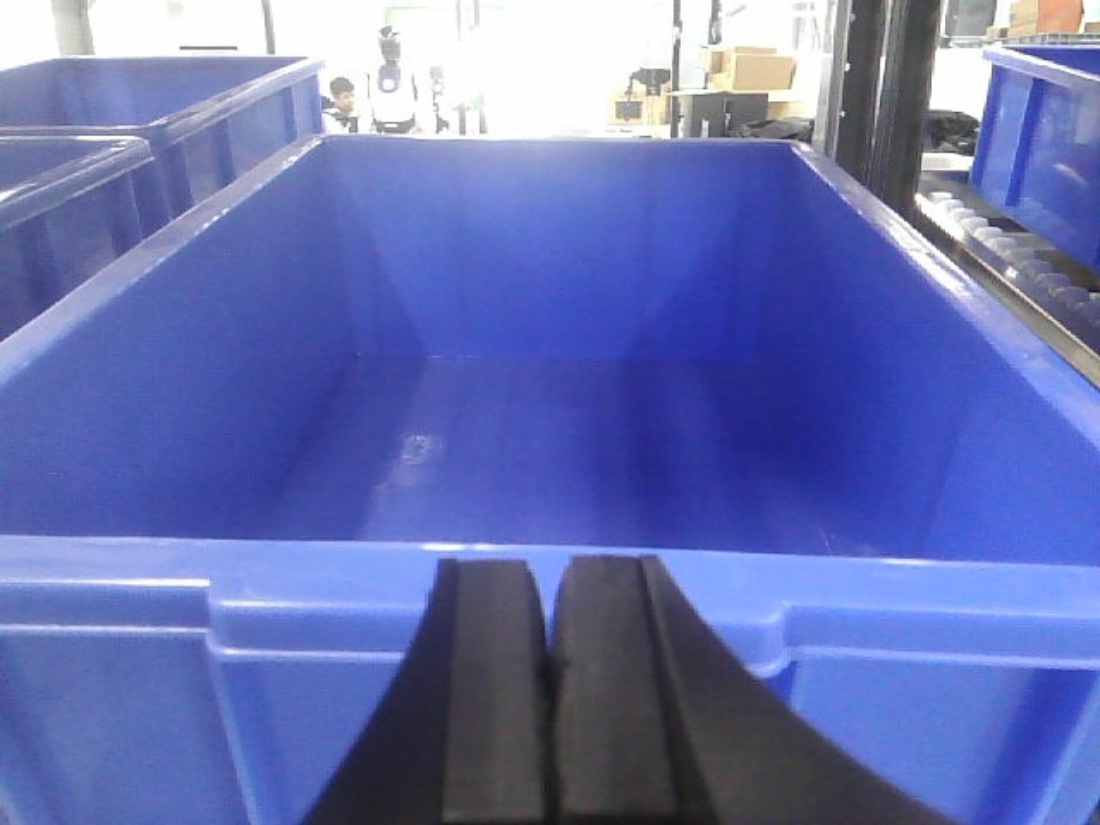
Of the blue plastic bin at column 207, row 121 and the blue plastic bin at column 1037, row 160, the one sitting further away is the blue plastic bin at column 1037, row 160.
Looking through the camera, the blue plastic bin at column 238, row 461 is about 44.4 cm away.
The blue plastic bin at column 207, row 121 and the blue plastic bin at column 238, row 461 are 39.3 cm apart.
